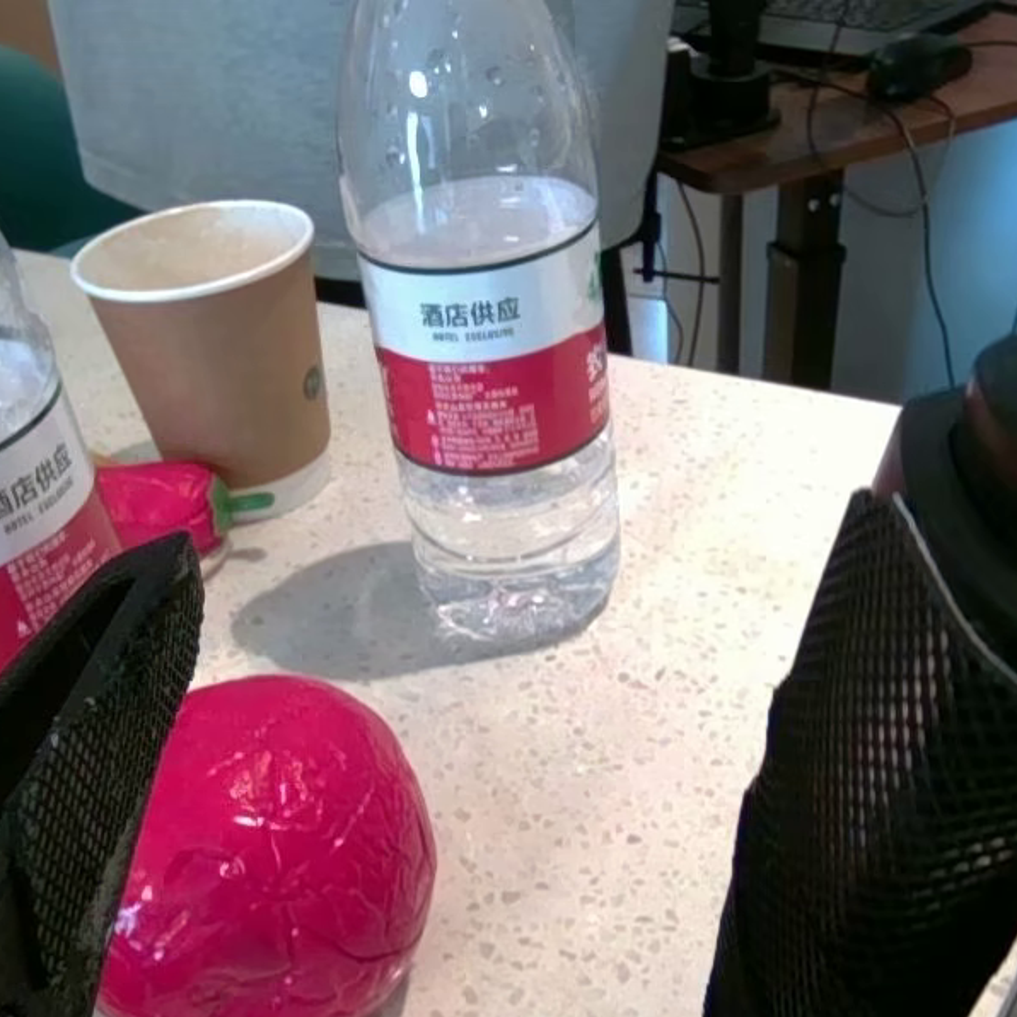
(1) Given the red foil ball at (273, 871) and the paper cup at (214, 333), return the one farther from the camera.
Options: the paper cup | the red foil ball
Solution: the paper cup
(2) width of the paper cup at (214, 333)?
Options: 120 mm | 217 mm | 66 mm | 394 mm
Solution: 66 mm
(3) What is the direct line distance between the red foil ball at (273, 871) and the paper cup at (214, 333)?
Options: 211 mm | 57 mm | 109 mm
Solution: 211 mm
